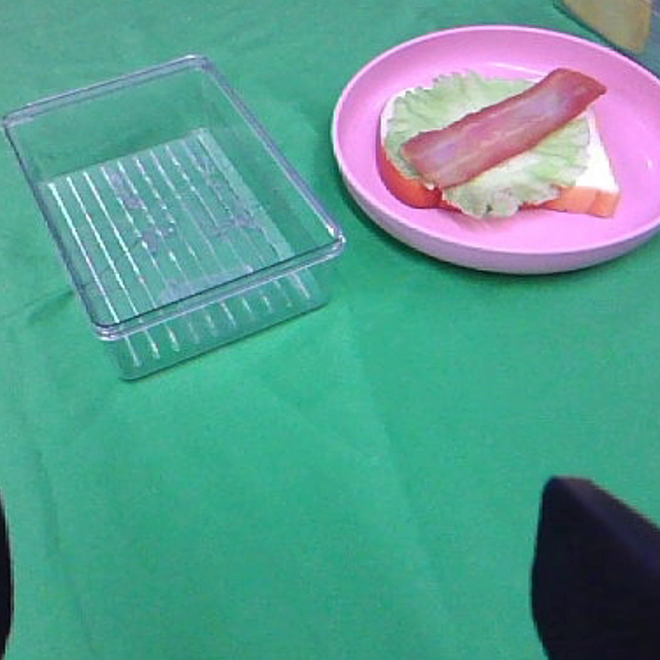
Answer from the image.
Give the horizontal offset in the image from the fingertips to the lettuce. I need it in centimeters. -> 15.4 centimeters to the right.
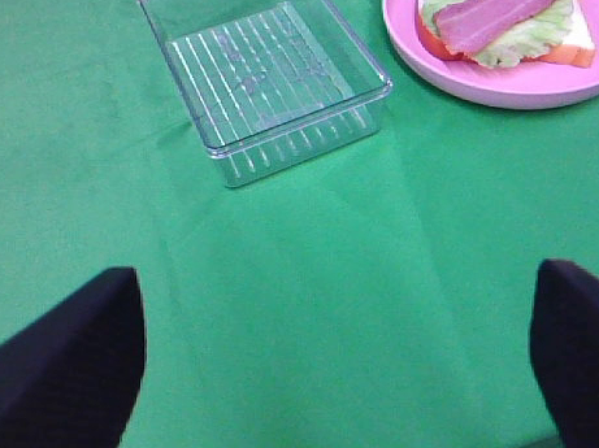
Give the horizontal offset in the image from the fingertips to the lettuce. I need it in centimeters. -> 15.7 centimeters to the right.
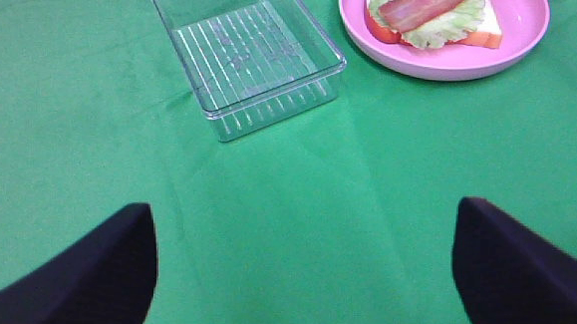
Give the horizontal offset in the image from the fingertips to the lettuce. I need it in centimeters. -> 15.4 centimeters to the right.
